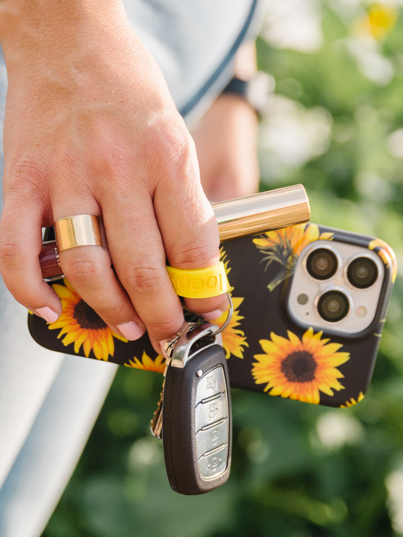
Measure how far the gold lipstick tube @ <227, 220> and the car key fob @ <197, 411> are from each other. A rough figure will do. approx. 3 inches
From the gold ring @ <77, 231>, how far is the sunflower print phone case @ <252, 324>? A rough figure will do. approx. 4 inches
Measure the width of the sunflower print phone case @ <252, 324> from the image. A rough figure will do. approx. 3 inches
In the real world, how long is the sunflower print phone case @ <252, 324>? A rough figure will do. approx. 6 inches
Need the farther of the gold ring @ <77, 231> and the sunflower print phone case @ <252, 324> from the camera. the sunflower print phone case
